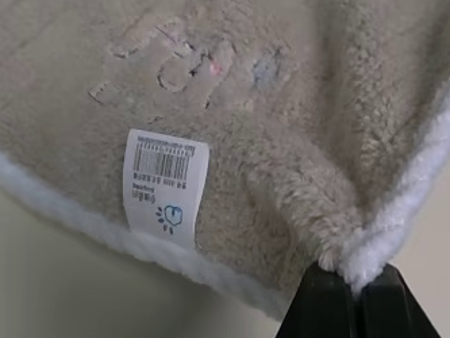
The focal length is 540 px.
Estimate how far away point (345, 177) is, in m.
0.138
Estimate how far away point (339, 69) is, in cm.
16.7
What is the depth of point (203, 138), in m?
0.160
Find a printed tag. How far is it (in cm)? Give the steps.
Position in the image: (164, 192)
Endpoints: (154, 235), (170, 135)
Apparent size = √((170 − 154)² + (235 − 135)²) = 101 px
Actual size ≈ 3.0 cm
Depth = focal length × actual size ÷ apparent size = 540 × 3.0 ÷ 101 = 16.0 cm
